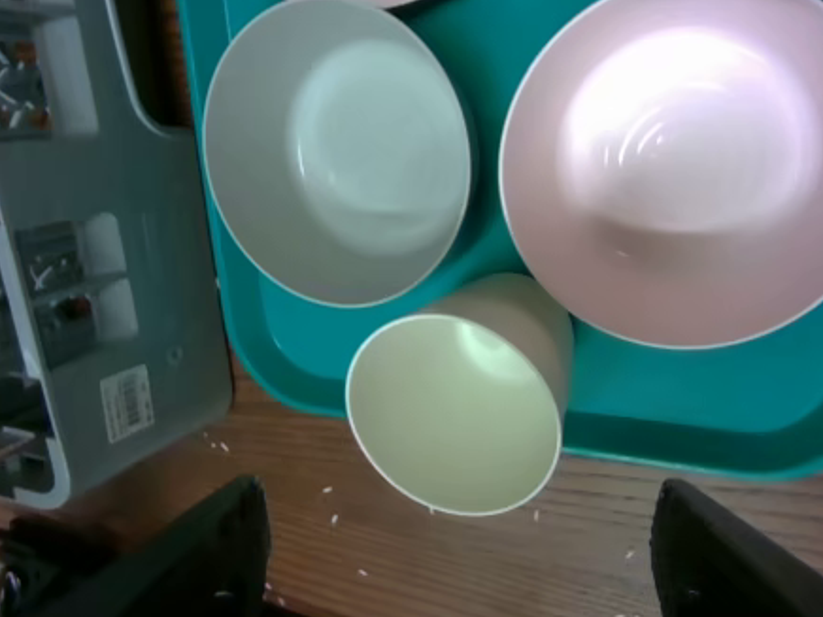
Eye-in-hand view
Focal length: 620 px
- How far away from the fingertips is the teal tray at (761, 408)?
- About 202 mm.
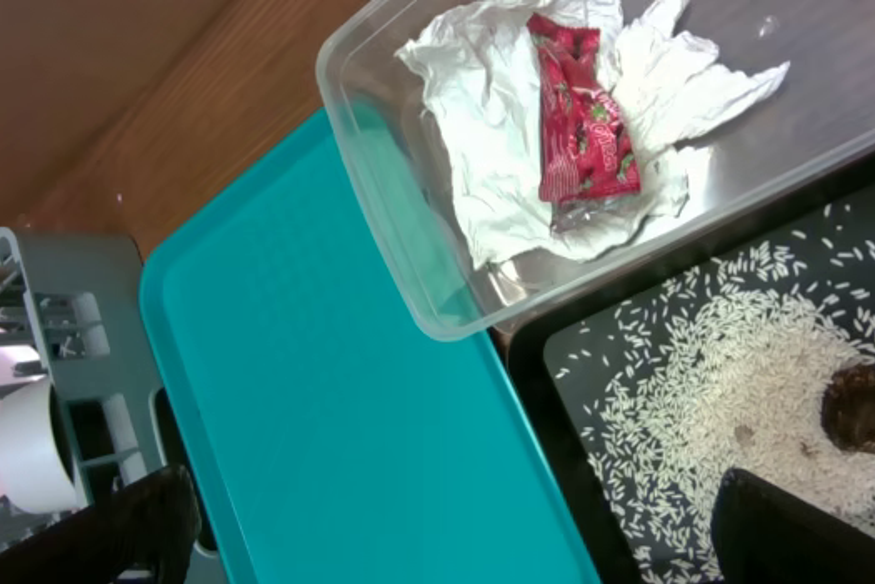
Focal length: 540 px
- How far away from the fingertips is the teal tray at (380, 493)?
- About 328 mm.
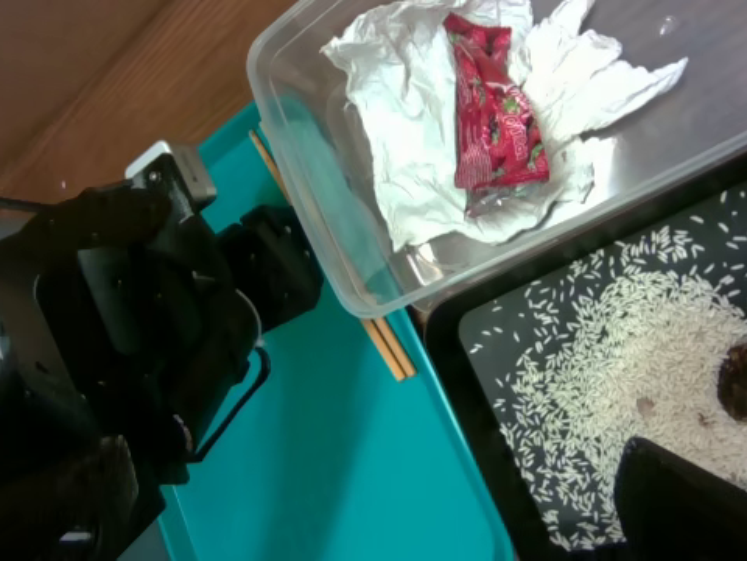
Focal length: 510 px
- How far away from the fingertips is the teal tray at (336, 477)?
- About 317 mm.
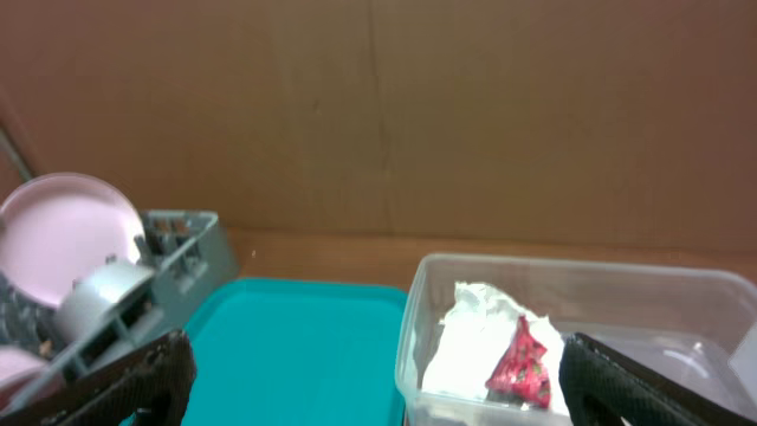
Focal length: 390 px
- How far away from the fingertips is the teal tray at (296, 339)?
- About 423 mm.
